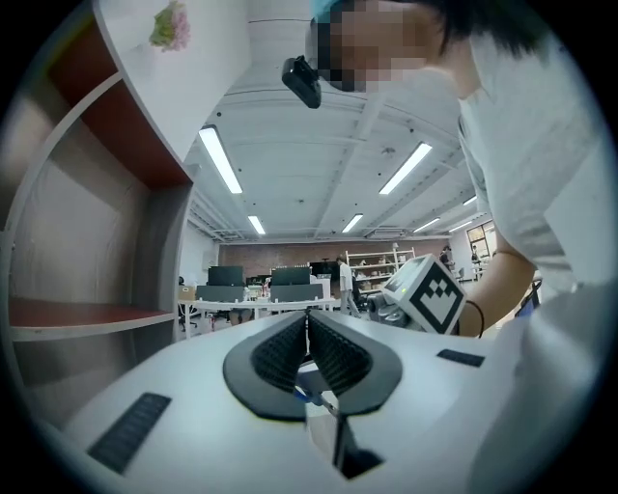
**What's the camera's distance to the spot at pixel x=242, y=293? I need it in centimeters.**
204.2

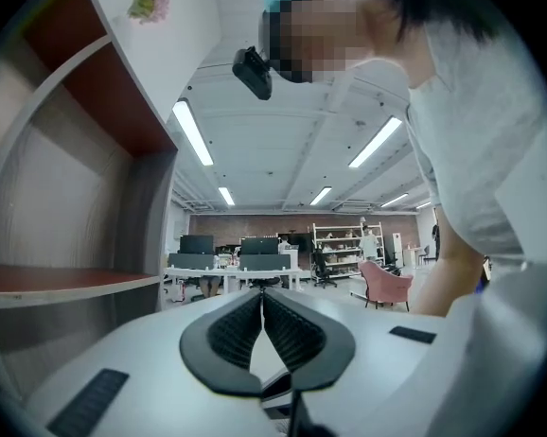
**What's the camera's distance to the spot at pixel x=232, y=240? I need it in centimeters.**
448.6

